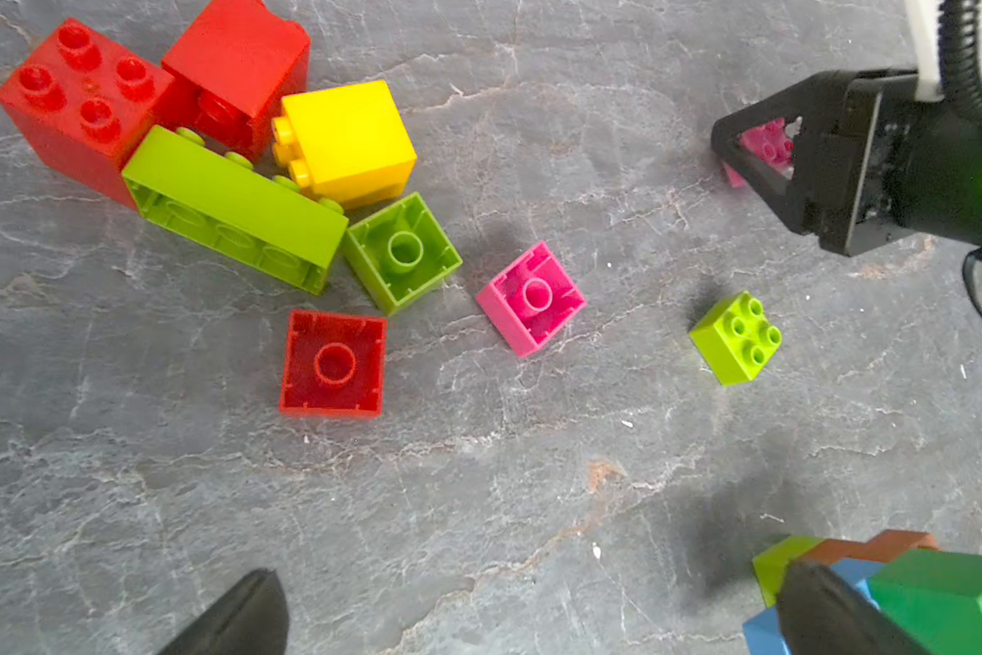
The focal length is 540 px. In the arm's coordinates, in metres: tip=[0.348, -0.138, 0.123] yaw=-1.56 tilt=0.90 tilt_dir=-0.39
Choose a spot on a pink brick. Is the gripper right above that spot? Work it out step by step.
Pink brick: pixel (529, 298)
Going straight down, the gripper lands at: (386, 546)
Offset right in the picture: about 0.050 m
Offset up in the picture: about 0.090 m
Picture right, in the arm's axes = (cos(yaw), sin(yaw)) = (cos(-1.56), sin(-1.56)) = (0.011, -1.000)
Picture up, in the arm's axes = (-sin(yaw), cos(yaw)) = (1.000, 0.011)
Move = offset right * picture right + offset up * picture up = 0.050 * (0.011, -1.000) + 0.090 * (1.000, 0.011) = (0.091, -0.049) m
Goal = tip + move = (0.348, -0.138) + (0.091, -0.049) = (0.439, -0.187) m
Length of the move = sqrt(0.091^2 + (-0.049)^2) = 0.103 m
Lined up (within 0.02 m)? 0.103 >= 0.02, so no
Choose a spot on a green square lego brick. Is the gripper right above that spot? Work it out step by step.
Green square lego brick: pixel (400, 255)
Going straight down, the gripper lands at: (386, 546)
Offset right in the picture: about -0.005 m (as if seen from straight overhead; perspective puts the point's pixel right of the landing spot)
Offset up in the picture: about 0.099 m
Picture right, in the arm's axes = (cos(yaw), sin(yaw)) = (cos(-1.56), sin(-1.56)) = (0.011, -1.000)
Picture up, in the arm's axes = (-sin(yaw), cos(yaw)) = (1.000, 0.011)
Move = offset right * picture right + offset up * picture up = -0.005 * (0.011, -1.000) + 0.099 * (1.000, 0.011) = (0.099, 0.006) m
Goal = tip + move = (0.348, -0.138) + (0.099, 0.006) = (0.447, -0.132) m
Length of the move = sqrt(0.099^2 + 0.006^2) = 0.099 m
Lined up (within 0.02 m)? 0.099 >= 0.02, so no
